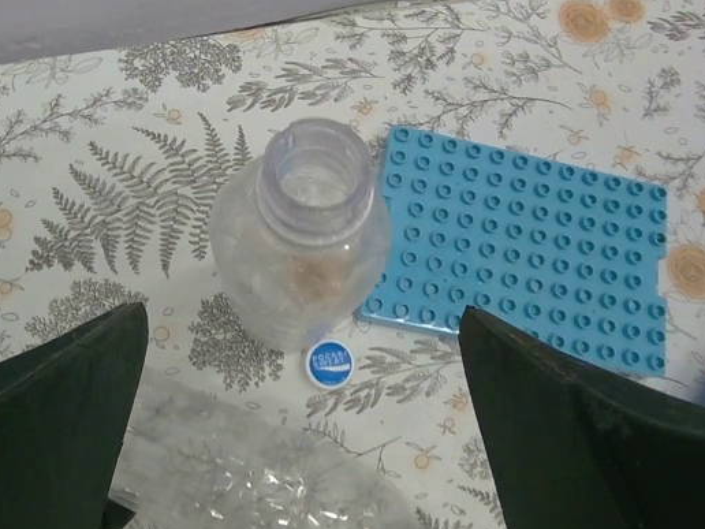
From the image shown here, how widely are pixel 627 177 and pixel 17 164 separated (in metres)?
0.411

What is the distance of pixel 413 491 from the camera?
1.034 ft

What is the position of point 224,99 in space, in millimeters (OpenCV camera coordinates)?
(-86, -111, 351)

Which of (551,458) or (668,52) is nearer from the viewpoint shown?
(551,458)

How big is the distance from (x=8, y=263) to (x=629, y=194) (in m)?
0.394

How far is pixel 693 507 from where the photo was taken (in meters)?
0.064

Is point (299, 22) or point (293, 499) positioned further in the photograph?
point (299, 22)

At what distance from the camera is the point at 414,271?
0.326 metres

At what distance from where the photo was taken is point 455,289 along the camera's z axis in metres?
0.325

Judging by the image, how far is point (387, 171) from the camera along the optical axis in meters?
0.339

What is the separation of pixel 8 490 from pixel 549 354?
10.0 cm

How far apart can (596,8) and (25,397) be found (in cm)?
47.2

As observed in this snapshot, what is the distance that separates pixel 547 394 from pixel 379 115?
0.297 m

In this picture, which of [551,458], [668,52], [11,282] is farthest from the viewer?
[668,52]

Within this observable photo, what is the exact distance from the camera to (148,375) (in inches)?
11.92

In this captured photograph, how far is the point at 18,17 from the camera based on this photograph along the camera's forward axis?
0.316 meters

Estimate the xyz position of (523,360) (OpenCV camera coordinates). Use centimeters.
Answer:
(3.4, 1.9, 11.0)

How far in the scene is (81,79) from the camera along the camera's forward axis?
1.104 ft

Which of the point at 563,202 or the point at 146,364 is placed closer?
the point at 146,364

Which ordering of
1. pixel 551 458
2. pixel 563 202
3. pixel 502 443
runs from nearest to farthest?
pixel 551 458
pixel 502 443
pixel 563 202

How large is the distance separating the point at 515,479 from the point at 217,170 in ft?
0.903

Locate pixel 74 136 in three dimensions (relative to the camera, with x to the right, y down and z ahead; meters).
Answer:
(-0.178, -0.082, 0.327)

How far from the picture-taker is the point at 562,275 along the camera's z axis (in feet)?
1.126
